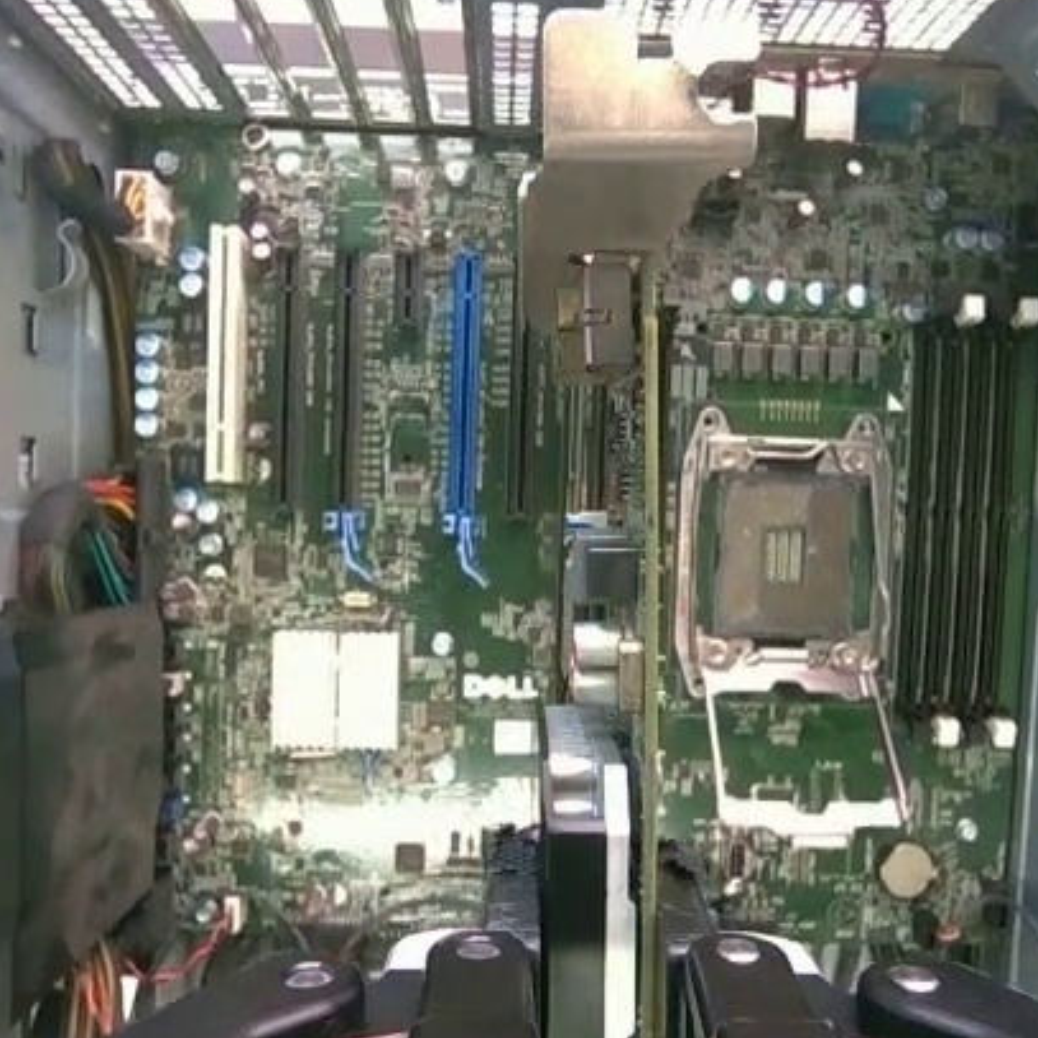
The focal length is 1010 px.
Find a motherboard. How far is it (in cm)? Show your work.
Location: (409, 552)
Edge pixels: (169, 532), (1026, 513)
Size in the image = √((1026 - 169)² + (532 - 513)²) = 857 px
Actual size ≈ 30.6 cm
Depth = focal length × actual size / size in the image = 1010 × 30.6 / 857 = 36.1 cm
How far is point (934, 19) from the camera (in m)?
0.30
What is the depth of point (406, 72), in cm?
30.3
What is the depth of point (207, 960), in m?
0.36
